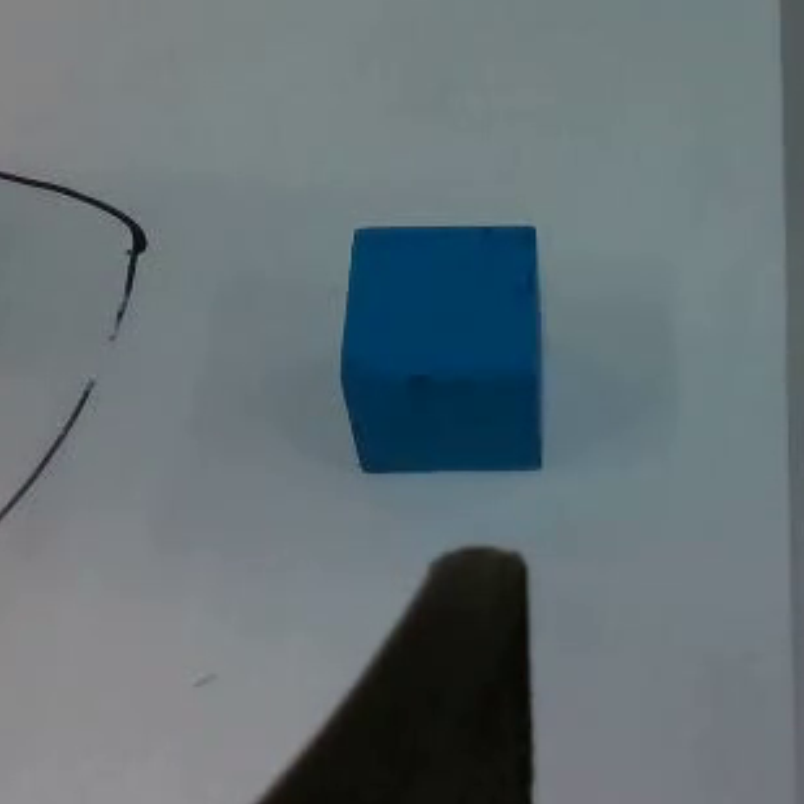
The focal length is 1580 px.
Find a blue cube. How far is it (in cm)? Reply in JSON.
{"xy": [446, 347], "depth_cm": 39.3}
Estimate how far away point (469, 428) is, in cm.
41.1
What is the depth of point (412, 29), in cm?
54.3
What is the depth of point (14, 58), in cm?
54.5
